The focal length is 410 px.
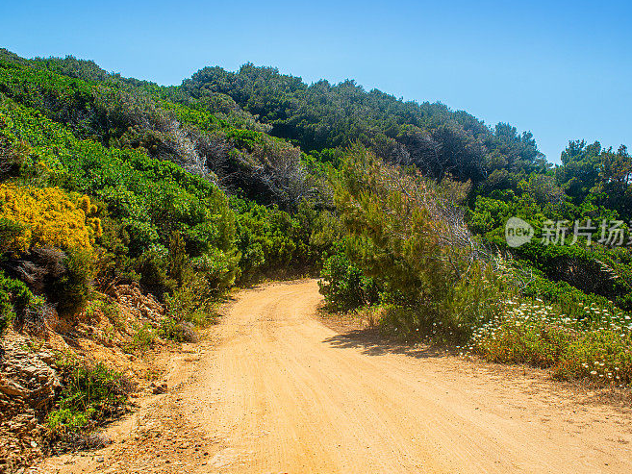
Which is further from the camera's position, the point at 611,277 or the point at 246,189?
the point at 246,189

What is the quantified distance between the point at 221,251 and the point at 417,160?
24.8 metres

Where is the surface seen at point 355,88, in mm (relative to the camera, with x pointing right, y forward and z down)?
(5672, 58534, -21101)

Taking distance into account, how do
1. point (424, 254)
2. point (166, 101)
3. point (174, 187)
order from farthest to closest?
point (166, 101) → point (174, 187) → point (424, 254)

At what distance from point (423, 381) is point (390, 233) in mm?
3788

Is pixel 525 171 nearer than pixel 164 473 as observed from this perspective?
No

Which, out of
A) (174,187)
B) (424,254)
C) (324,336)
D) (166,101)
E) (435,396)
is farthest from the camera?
(166,101)

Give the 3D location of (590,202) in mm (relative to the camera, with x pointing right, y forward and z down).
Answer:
(16038, 23525, -2029)

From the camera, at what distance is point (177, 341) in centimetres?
992

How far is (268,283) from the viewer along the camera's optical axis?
22.1m

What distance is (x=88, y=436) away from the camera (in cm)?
481

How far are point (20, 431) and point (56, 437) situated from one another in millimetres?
388

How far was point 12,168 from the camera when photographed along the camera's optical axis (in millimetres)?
7777

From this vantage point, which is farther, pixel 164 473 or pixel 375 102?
pixel 375 102

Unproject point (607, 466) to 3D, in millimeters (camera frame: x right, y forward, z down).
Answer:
(2595, 3604, 2044)

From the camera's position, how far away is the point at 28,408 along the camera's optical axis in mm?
4768

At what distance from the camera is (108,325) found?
836 centimetres

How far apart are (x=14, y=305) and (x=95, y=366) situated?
133cm

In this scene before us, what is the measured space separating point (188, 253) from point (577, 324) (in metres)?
10.9

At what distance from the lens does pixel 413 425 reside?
190 inches

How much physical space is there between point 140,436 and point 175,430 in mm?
382

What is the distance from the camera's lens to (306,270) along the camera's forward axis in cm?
2458

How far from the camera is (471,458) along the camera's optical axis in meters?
3.99
